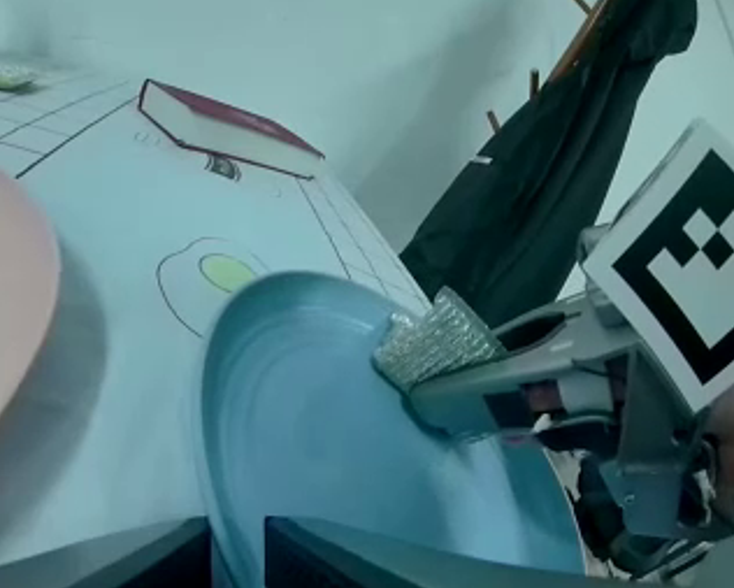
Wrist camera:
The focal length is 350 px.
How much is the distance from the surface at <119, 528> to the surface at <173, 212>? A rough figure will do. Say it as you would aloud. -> twenty-three centimetres
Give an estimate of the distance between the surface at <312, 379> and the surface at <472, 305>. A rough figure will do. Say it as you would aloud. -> sixty-one centimetres
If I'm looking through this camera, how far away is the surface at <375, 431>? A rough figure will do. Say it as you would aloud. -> eighteen centimetres
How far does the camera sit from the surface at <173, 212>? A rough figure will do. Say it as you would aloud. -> twenty-five centimetres
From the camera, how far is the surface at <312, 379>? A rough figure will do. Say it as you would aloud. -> eighteen centimetres
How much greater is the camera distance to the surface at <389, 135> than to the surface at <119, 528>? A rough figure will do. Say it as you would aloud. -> eighty-two centimetres
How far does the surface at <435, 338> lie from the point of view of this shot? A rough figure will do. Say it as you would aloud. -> twenty centimetres
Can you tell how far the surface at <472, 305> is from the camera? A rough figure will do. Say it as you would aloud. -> seventy-four centimetres
